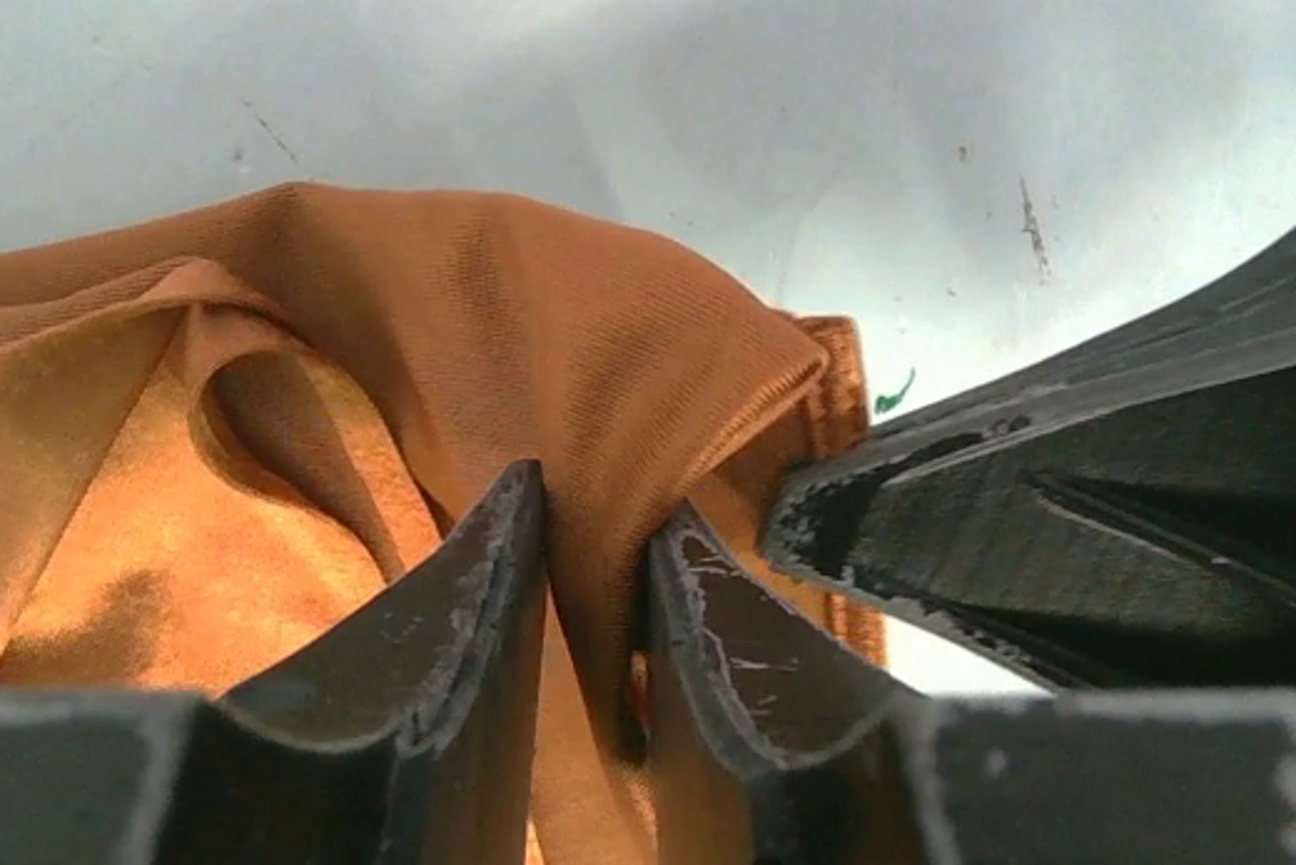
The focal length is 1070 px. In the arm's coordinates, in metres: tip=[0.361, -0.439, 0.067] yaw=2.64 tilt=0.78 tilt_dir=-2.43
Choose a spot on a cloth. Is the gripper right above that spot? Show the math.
Cloth: pixel (170, 420)
Going straight down, the gripper lands at: (587, 503)
Error right in the picture: about -0.055 m
Error up in the picture: about 0.009 m
Picture right, in the arm's axes = (cos(yaw), sin(yaw)) = (cos(2.64), sin(2.64)) = (-0.877, 0.481)
Picture up, in the arm's axes = (-sin(yaw), cos(yaw)) = (-0.481, -0.877)
Move = error right * picture right + error up * picture up = -0.055 * (-0.877, 0.481) + 0.009 * (-0.481, -0.877) = (0.044, -0.034) m
Target = tip + move = (0.361, -0.439) + (0.044, -0.034) = (0.405, -0.473) m
Distance to move = sqrt(0.044^2 + (-0.034)^2) = 0.056 m
Lined up (within 0.02 m)? 0.056 >= 0.02, so no
